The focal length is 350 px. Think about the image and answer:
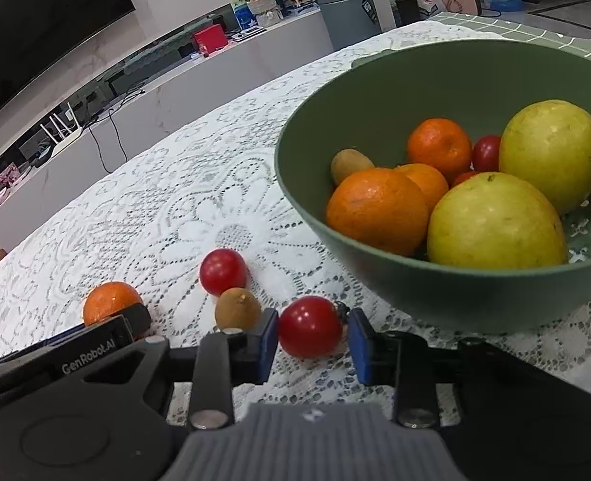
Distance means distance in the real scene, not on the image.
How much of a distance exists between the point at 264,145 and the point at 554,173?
0.916 ft

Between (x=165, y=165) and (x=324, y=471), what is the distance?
1.416ft

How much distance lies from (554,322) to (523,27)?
1.671ft

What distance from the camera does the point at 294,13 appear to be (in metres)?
1.541

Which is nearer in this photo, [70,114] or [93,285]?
[93,285]

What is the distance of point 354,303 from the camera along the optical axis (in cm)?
18.8

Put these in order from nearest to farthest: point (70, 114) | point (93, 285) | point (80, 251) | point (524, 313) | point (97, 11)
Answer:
point (524, 313), point (93, 285), point (80, 251), point (97, 11), point (70, 114)

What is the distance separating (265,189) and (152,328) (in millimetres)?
146

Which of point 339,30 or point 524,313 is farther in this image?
point 339,30

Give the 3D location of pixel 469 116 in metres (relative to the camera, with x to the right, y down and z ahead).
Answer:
(0.123, -0.088, 0.221)

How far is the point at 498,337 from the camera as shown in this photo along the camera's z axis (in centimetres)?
14.3

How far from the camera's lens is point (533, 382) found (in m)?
0.061

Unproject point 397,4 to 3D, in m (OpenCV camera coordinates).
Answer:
(0.549, -1.310, 1.594)

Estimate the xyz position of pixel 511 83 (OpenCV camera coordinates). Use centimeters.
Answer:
(14.4, -10.5, 18.8)

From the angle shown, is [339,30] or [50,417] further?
[339,30]

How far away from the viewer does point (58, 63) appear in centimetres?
134.1

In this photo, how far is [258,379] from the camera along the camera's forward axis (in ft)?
0.320

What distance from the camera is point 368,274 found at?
12.0 centimetres

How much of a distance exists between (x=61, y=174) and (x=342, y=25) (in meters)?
1.506

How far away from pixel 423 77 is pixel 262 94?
1.019ft

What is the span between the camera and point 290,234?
248 millimetres

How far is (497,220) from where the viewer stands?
121mm

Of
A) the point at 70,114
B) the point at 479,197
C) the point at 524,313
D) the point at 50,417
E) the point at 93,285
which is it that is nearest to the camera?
the point at 50,417
